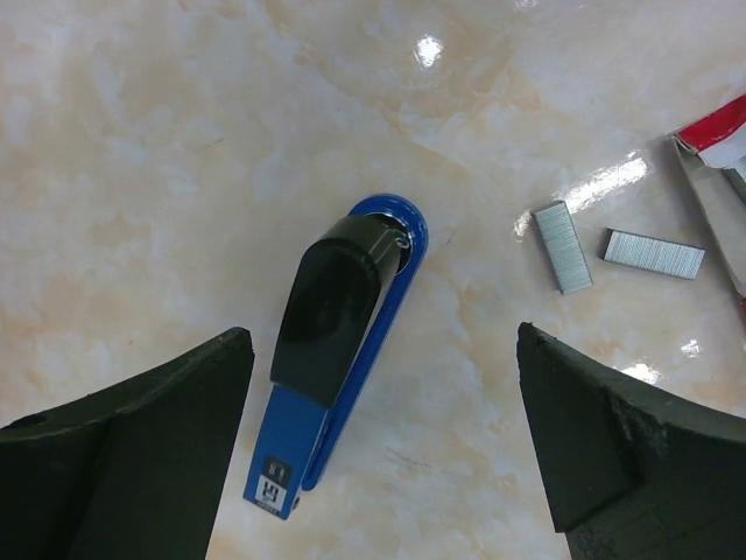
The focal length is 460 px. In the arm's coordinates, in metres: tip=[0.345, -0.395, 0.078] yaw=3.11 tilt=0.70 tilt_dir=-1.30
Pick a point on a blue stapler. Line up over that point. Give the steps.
Blue stapler: pixel (353, 279)
Going straight down, the gripper lands at: (415, 297)
Offset right in the image ≈ -0.006 m
Offset up in the image ≈ 0.021 m
Image right, in the arm's axes = (cos(yaw), sin(yaw)) = (cos(3.11), sin(3.11)) = (-1.000, 0.032)
Image up, in the arm's axes = (-sin(yaw), cos(yaw)) = (-0.032, -1.000)
Move = offset right * image right + offset up * image up = -0.006 * (-1.000, 0.032) + 0.021 * (-0.032, -1.000) = (0.005, -0.021) m
New position = tip + move = (0.345, -0.395) + (0.005, -0.021) = (0.350, -0.416) m
Length of the move = sqrt(0.005^2 + (-0.021)^2) = 0.022 m
Lined up before moving (within 0.02 m)? 0.022 >= 0.02, so no
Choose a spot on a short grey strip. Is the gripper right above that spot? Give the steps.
Short grey strip: pixel (553, 221)
Going straight down, the gripper lands at: (415, 297)
Offset right in the image ≈ 0.056 m
Offset up in the image ≈ 0.035 m
Image right, in the arm's axes = (cos(yaw), sin(yaw)) = (cos(3.11), sin(3.11)) = (-1.000, 0.032)
Image up, in the arm's axes = (-sin(yaw), cos(yaw)) = (-0.032, -1.000)
Move = offset right * image right + offset up * image up = 0.056 * (-1.000, 0.032) + 0.035 * (-0.032, -1.000) = (-0.057, -0.033) m
New position = tip + move = (0.345, -0.395) + (-0.057, -0.033) = (0.288, -0.428) m
Length of the move = sqrt((-0.057)^2 + (-0.033)^2) = 0.066 m
Lined up (within 0.02 m)? 0.066 >= 0.02, so no
